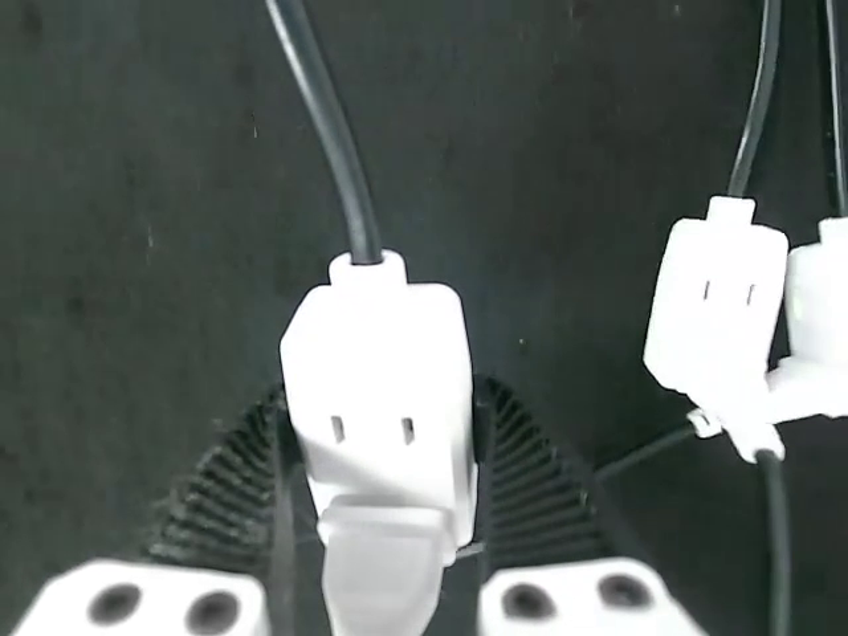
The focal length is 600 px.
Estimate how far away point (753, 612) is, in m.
0.21
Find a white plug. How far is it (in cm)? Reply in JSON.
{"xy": [722, 270], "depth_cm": 17.1}
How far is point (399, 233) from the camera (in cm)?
18.7
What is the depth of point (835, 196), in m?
0.18
